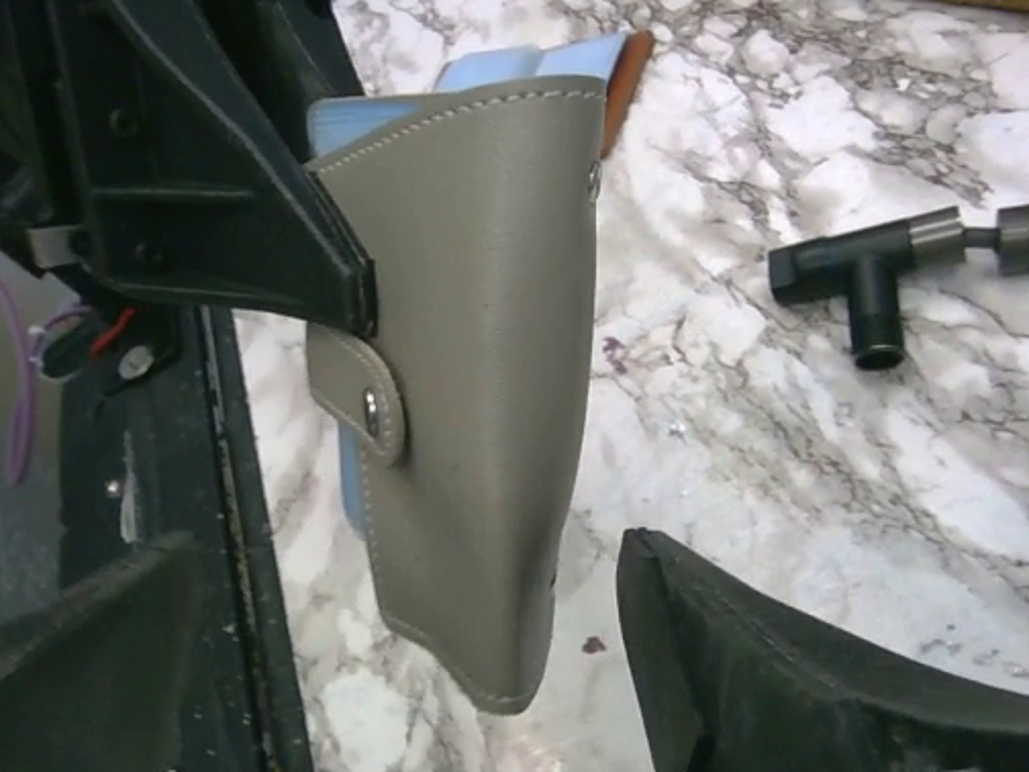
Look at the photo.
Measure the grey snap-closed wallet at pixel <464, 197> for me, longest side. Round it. It's about 10 centimeters long.
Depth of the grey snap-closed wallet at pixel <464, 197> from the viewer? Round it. The grey snap-closed wallet at pixel <464, 197> sits about 13 centimeters away.
